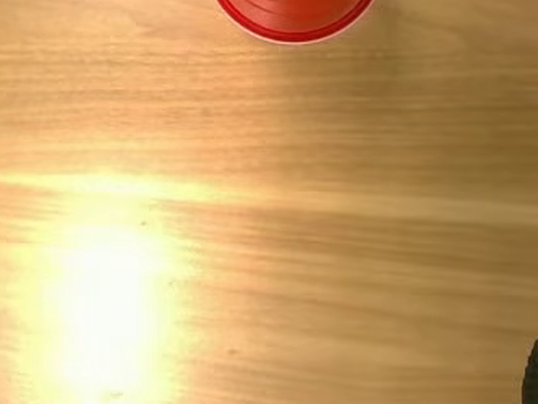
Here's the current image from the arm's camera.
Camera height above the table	338mm
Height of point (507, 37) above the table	0mm
